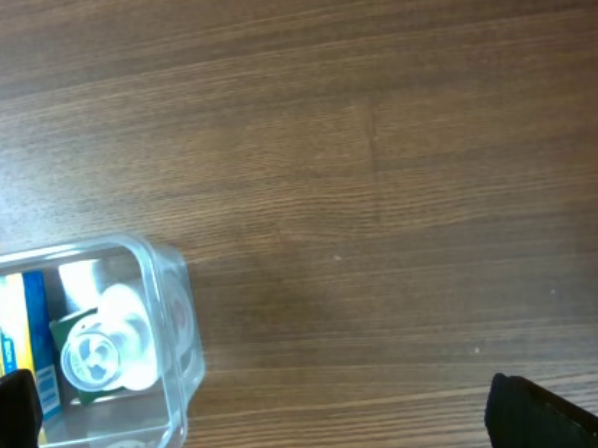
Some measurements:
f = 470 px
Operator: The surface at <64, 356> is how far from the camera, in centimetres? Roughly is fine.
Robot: Roughly 32 centimetres.
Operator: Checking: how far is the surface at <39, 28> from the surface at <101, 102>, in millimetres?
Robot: Roughly 83 millimetres.
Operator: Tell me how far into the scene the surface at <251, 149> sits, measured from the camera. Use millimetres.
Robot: Roughly 355 millimetres.
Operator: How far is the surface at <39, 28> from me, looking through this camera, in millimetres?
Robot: Roughly 365 millimetres.
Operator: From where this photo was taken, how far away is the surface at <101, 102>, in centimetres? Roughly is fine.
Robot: Roughly 36 centimetres.
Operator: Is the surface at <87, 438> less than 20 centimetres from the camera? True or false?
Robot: False.
